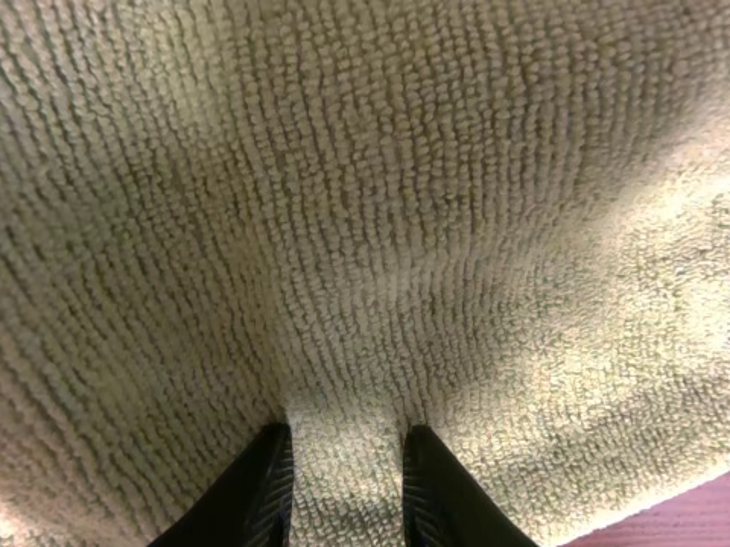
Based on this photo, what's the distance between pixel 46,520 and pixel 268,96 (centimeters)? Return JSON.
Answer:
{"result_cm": 8.2}
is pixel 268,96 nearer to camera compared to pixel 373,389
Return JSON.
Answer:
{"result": true}
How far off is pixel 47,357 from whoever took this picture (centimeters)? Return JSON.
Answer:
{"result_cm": 7.6}
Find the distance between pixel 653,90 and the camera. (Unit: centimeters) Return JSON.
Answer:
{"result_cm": 9.1}
